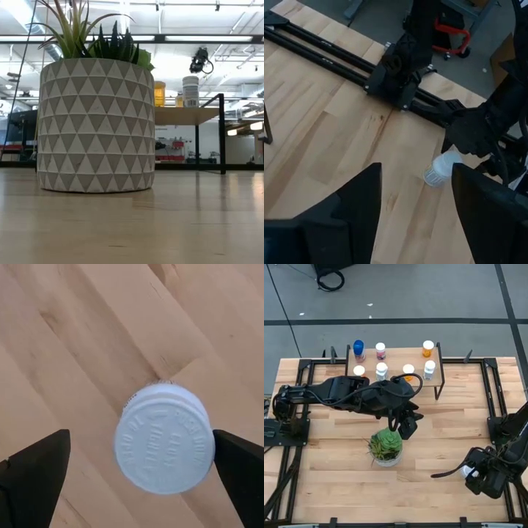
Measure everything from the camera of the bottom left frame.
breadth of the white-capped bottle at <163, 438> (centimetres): 4.1
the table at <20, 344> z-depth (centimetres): 21.1
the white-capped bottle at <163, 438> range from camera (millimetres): 97
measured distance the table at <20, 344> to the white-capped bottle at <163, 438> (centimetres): 16.8
